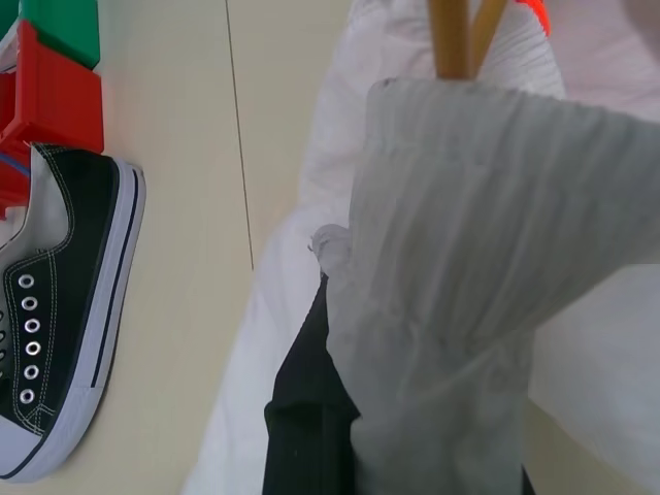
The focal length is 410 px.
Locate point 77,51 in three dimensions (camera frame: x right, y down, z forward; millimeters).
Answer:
(-271, -213, 435)

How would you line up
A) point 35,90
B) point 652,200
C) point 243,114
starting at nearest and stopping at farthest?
point 652,200 < point 243,114 < point 35,90

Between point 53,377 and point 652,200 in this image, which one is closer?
point 652,200

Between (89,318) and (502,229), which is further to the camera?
(89,318)

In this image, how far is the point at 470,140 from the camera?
68mm

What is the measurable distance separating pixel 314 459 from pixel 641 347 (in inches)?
4.58

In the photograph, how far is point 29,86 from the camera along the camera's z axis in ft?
1.198

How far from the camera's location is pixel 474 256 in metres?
0.069

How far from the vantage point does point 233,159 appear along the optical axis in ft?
0.876

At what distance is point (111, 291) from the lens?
1.022 feet

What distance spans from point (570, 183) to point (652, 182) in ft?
0.042

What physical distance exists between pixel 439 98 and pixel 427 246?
2.6 centimetres

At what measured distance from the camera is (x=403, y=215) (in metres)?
0.072

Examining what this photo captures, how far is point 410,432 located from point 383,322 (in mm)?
18

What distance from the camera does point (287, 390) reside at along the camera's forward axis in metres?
0.068

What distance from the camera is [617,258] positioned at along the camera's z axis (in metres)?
0.072

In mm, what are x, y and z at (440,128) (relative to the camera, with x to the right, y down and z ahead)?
(19, -21, 70)

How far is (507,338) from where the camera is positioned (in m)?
0.073

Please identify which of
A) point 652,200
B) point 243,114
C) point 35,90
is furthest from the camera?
point 35,90

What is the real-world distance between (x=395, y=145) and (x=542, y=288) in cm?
3.7

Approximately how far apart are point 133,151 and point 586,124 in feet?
1.239

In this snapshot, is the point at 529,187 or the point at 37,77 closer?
the point at 529,187

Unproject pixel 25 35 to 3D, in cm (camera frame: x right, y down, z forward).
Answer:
(-29.1, -20.4, 38.7)
